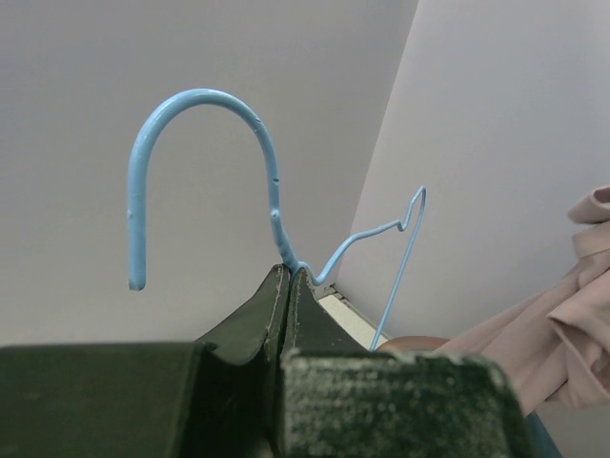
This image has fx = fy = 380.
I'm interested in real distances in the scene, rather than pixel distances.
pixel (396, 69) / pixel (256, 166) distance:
16.3 inches
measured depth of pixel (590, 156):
24.5 inches
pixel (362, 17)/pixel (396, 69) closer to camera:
pixel (362, 17)
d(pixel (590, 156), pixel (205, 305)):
30.8 inches
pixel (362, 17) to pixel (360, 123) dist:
8.8 inches
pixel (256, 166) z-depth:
28.6 inches
